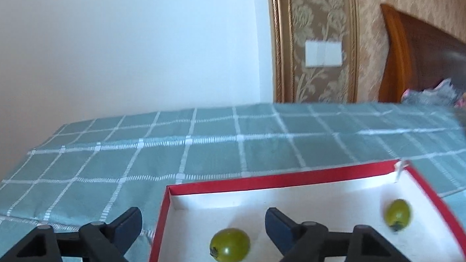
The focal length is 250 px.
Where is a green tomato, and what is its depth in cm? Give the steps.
Pixel: (230, 245)
Edge pixels: (209, 246), (250, 246)
Apparent size = 250 - 209 = 41 px
Real size ≈ 3.4 cm
Depth = focal length * real size / apparent size = 250 * 3.4 / 41 = 20.7 cm
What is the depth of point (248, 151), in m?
0.39
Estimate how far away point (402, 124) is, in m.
0.42
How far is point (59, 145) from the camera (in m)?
0.47
